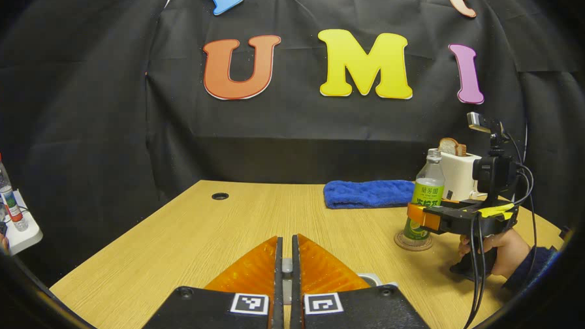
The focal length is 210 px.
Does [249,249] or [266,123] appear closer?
[249,249]

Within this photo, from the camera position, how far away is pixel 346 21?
23.29 inches

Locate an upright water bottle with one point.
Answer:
[427,194]

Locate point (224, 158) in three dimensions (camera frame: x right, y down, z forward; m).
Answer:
(-0.241, -0.021, 0.719)

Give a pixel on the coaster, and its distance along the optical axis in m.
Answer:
[400,241], 0.358 m

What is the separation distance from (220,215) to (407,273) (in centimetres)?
43.2

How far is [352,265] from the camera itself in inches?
12.29

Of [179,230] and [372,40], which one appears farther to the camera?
[372,40]

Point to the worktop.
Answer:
(207, 240)

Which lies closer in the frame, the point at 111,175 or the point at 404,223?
the point at 404,223

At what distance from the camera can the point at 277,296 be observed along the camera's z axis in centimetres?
7.2

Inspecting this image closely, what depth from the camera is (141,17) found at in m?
0.496

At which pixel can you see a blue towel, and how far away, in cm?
(367, 193), 57.2 cm

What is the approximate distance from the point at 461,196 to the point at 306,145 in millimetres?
531

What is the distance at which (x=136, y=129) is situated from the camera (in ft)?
2.064

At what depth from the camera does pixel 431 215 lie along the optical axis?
25.4cm

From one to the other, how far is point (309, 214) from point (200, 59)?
29.49 inches

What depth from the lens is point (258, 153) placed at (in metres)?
0.702

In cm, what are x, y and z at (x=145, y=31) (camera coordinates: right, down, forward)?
(-63.3, -63.8, 54.9)

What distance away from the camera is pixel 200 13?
24.89 inches

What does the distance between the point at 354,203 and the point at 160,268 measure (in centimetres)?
48.2
